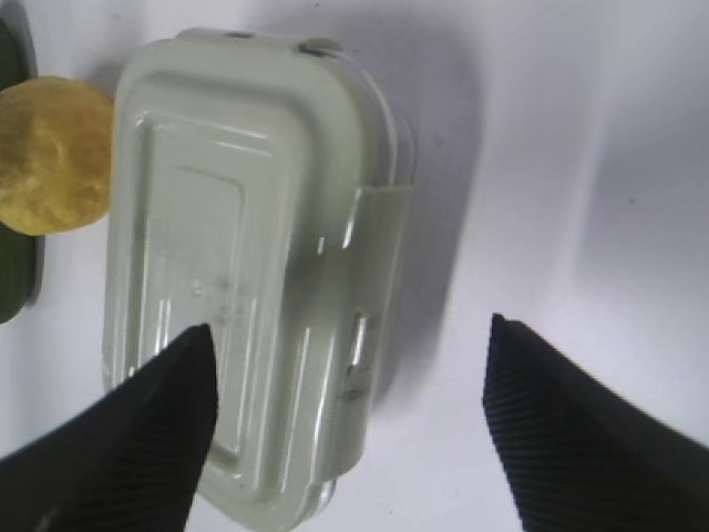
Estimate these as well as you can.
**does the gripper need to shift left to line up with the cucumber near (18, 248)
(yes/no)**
yes

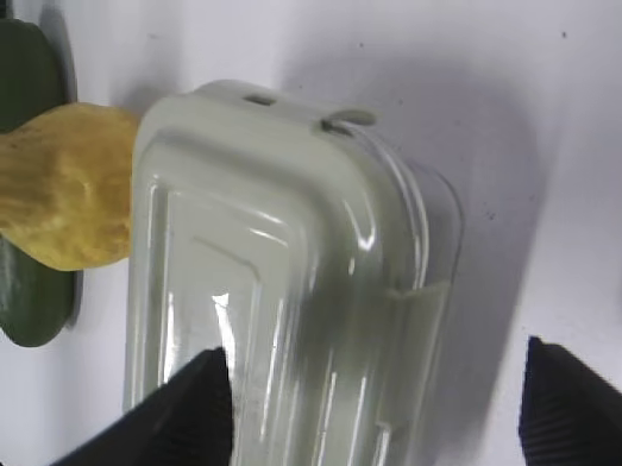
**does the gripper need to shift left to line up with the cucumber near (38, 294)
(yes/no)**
yes

